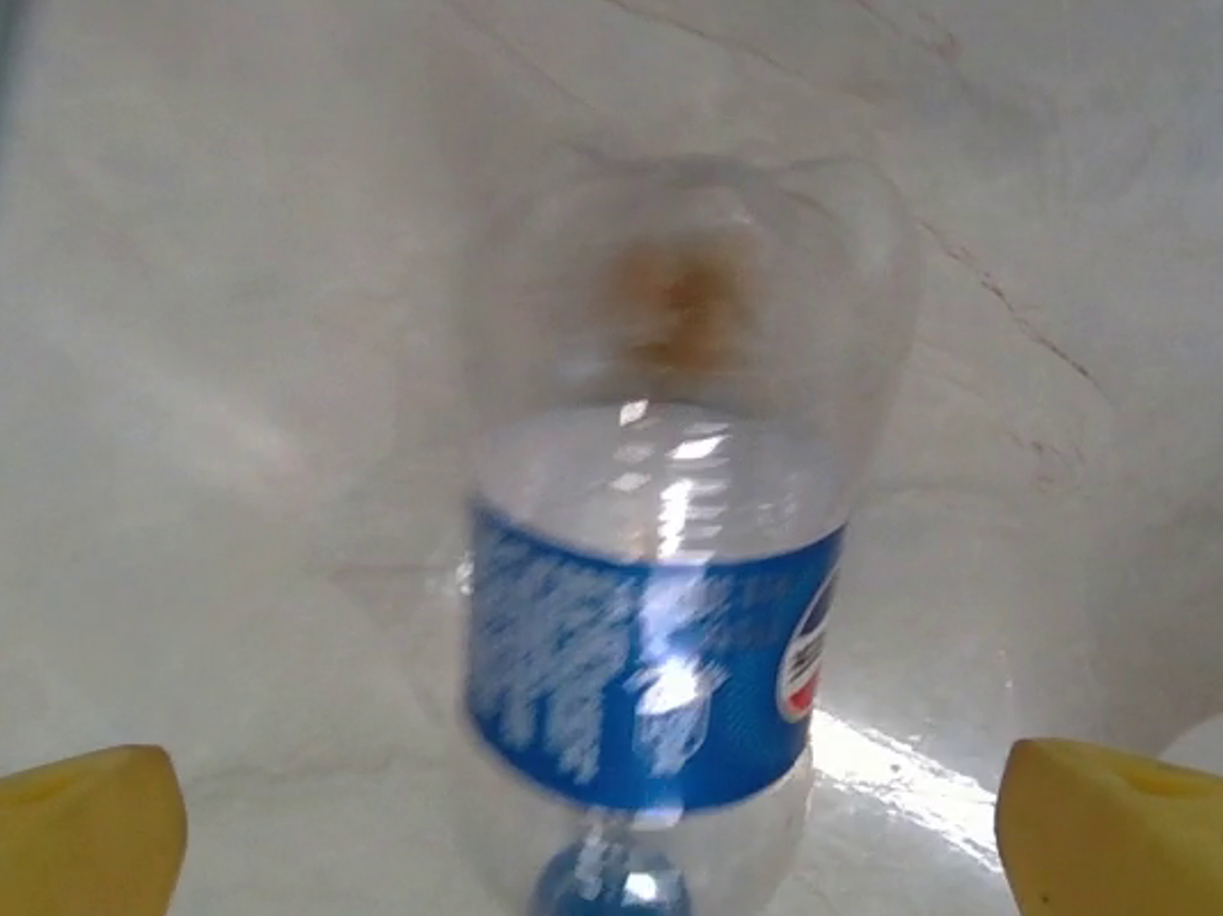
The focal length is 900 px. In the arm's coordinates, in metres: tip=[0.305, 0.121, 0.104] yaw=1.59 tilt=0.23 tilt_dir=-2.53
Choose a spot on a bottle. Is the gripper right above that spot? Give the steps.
Bottle: at (692, 324)
Going straight down, the gripper lands at: (613, 662)
Offset right in the image ~ 0.009 m
Offset up in the image ~ 0.039 m
Image right, in the arm's axes = (cos(yaw), sin(yaw)) = (cos(1.59), sin(1.59)) = (-0.019, 1.000)
Image up, in the arm's axes = (-sin(yaw), cos(yaw)) = (-1.000, -0.019)
Move = offset right * image right + offset up * image up = 0.009 * (-0.019, 1.000) + 0.039 * (-1.000, -0.019) = (-0.039, 0.008) m
New position = tip + move = (0.305, 0.121) + (-0.039, 0.008) = (0.266, 0.129) m
Distance to move = sqrt((-0.039)**2 + 0.008**2) = 0.040 m
Lined up (within 0.02 m)? 0.040 >= 0.02, so no
